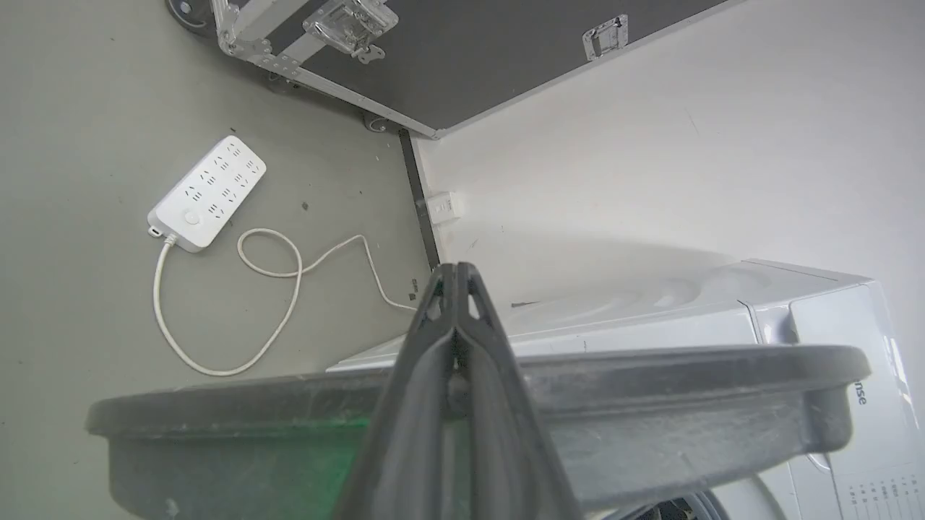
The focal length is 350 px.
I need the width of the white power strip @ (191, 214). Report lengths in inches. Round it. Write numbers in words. Four inches
